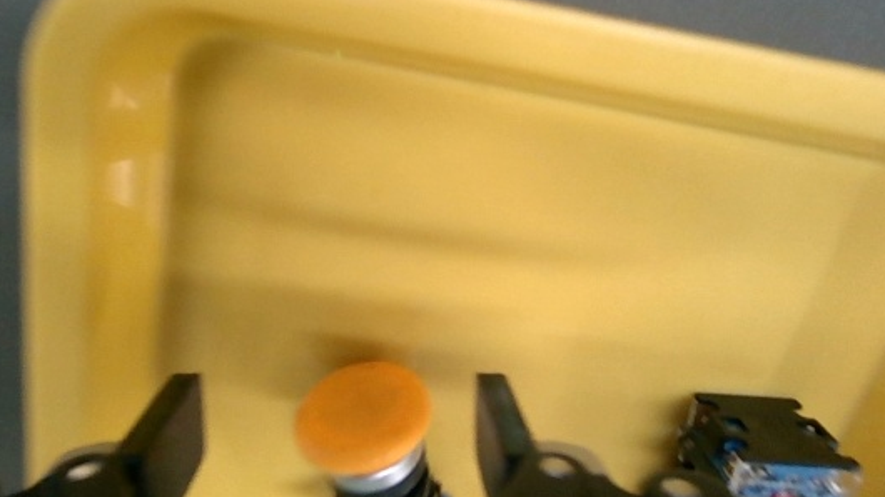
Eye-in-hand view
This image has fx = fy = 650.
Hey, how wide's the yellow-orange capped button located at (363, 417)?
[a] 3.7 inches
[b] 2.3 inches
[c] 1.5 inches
c
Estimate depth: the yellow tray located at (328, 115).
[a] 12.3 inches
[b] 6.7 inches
b
